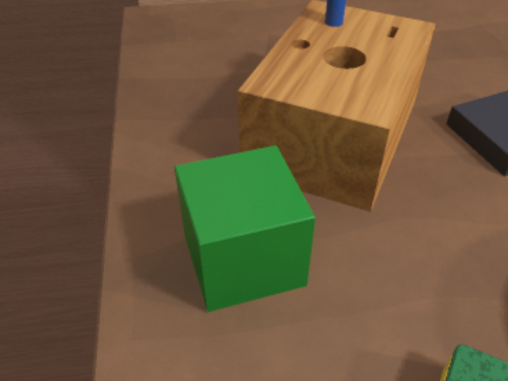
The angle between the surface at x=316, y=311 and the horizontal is 0°.
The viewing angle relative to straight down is 46°.
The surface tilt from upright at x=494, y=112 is 90°.
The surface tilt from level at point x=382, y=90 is 0°.
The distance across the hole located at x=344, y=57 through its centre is 3 cm.
